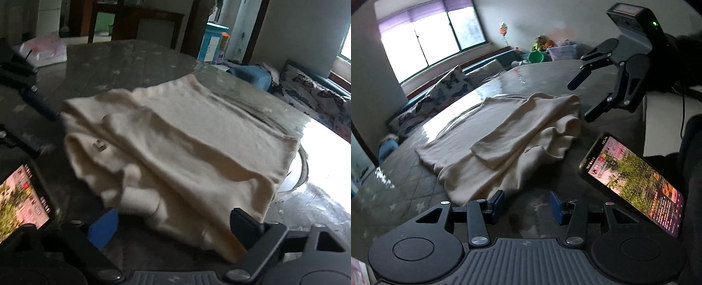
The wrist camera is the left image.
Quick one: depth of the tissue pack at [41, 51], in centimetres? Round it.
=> 42 centimetres
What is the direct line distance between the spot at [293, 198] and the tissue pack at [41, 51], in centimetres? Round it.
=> 59 centimetres
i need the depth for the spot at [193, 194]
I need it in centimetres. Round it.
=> 19 centimetres
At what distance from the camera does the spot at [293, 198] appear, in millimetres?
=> 257 millimetres
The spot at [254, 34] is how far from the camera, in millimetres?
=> 1954 millimetres
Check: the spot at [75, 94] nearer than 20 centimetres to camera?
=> no
